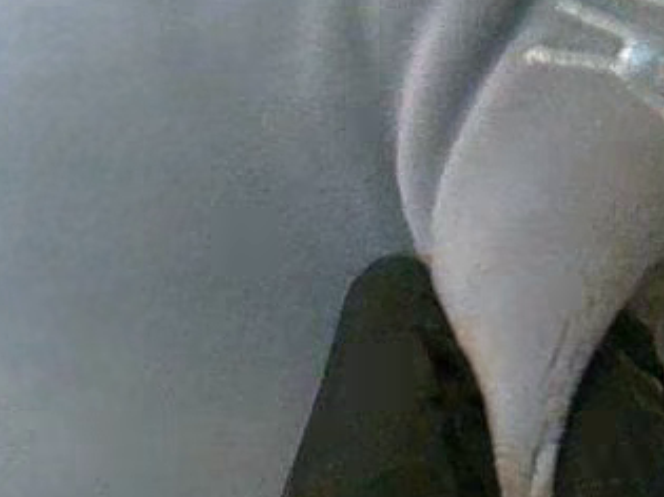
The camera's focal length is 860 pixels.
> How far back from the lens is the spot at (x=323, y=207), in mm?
103 millimetres
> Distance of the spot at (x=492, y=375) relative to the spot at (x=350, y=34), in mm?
58 millimetres
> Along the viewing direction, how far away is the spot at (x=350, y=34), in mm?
110 millimetres
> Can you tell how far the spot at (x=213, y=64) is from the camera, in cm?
11.3 centimetres
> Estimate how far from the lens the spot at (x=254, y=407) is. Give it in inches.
3.7 inches
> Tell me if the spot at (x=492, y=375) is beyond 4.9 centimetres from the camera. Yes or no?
yes
